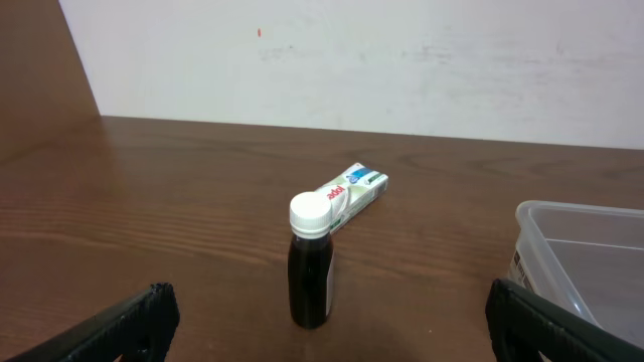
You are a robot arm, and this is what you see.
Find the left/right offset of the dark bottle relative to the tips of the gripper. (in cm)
Left 0.8 centimeters.
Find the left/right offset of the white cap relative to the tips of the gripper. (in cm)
Left 1.0 centimeters.
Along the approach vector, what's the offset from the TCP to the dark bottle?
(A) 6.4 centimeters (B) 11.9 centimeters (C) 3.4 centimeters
(B) 11.9 centimeters
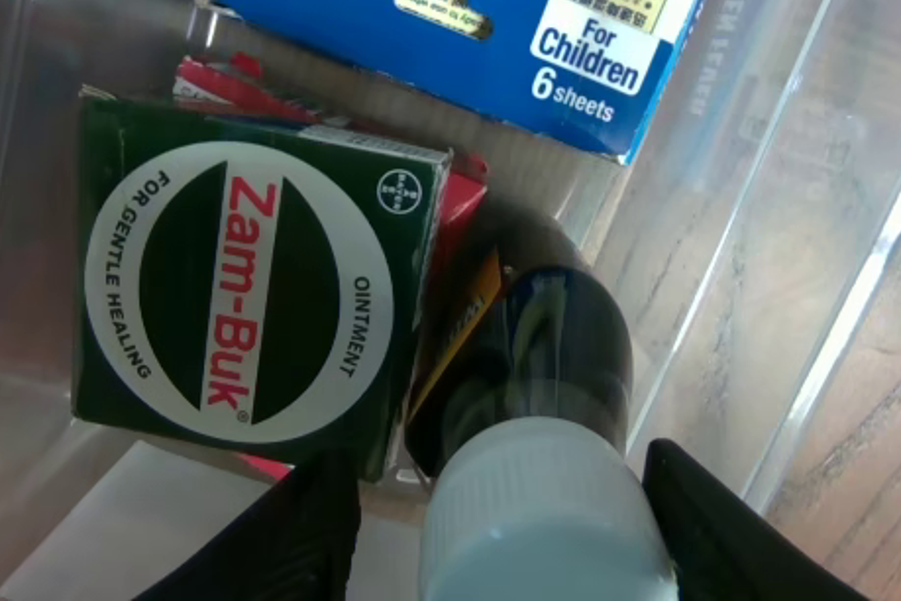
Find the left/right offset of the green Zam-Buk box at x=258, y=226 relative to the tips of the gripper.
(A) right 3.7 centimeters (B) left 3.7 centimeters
(B) left 3.7 centimeters
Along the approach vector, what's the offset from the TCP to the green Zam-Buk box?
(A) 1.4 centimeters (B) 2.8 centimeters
(B) 2.8 centimeters
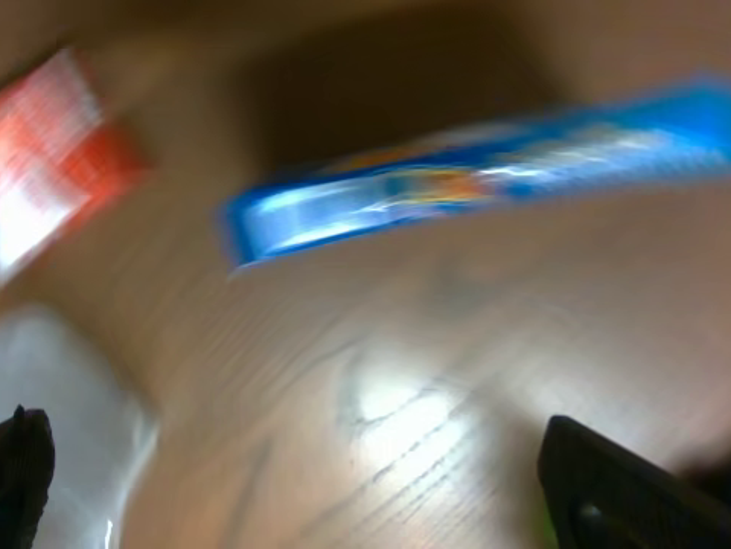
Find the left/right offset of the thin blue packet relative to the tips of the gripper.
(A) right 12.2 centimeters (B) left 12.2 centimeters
(A) right 12.2 centimeters
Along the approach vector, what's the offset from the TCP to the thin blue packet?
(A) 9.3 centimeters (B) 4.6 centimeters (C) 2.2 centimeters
(A) 9.3 centimeters
